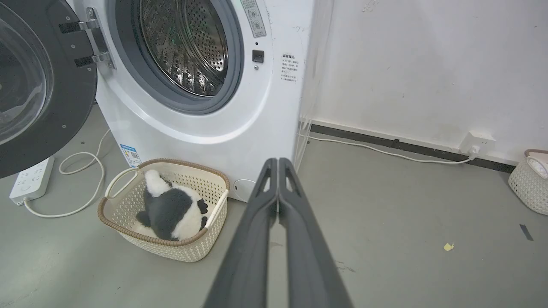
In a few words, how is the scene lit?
Fairly even, soft indoor light
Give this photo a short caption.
Plush toy in a laundry basket
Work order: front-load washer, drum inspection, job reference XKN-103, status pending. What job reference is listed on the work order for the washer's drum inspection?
The job reference is XKN-103.
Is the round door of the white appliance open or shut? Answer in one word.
Open
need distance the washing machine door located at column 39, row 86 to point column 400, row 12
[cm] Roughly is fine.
About 100 centimetres.
